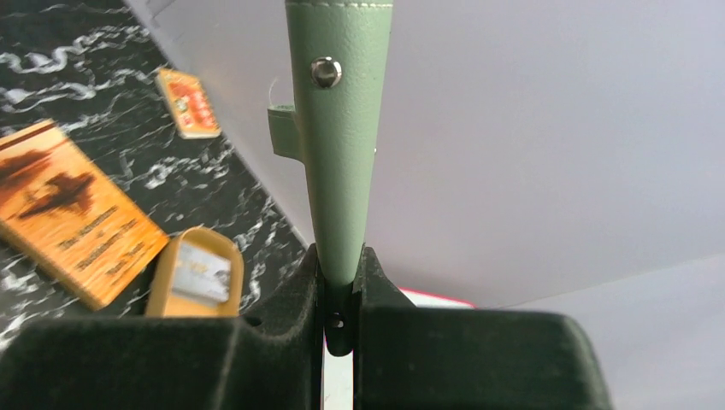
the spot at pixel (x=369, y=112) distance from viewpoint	8.5cm.
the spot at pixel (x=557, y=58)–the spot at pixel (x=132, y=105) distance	60.2cm.
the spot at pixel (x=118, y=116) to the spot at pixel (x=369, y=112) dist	52.0cm.
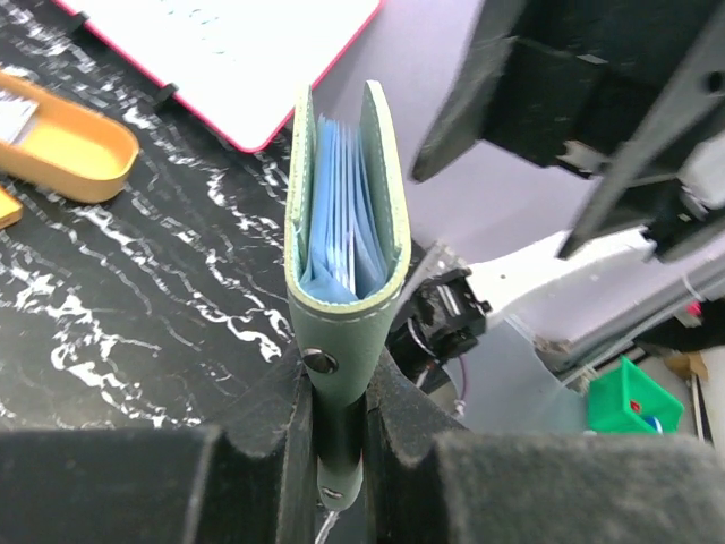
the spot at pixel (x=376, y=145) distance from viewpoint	10.8cm.
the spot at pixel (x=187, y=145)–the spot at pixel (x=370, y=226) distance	63.0cm.
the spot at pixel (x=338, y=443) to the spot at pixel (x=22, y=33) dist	74.0cm.
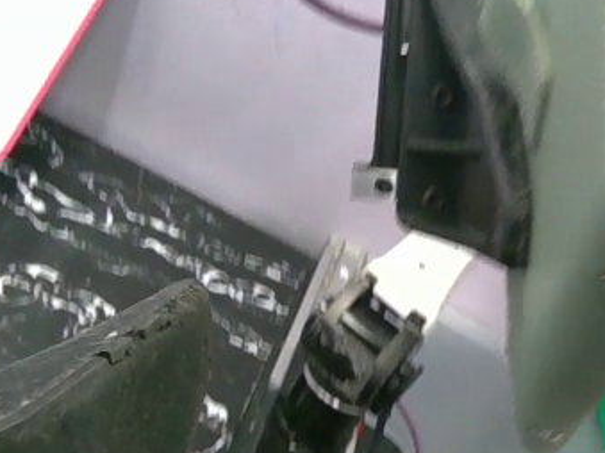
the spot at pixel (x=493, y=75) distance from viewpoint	17.5cm.
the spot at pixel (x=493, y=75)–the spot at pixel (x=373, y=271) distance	39.8cm.
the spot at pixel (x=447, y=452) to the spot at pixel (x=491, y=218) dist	58.8cm.
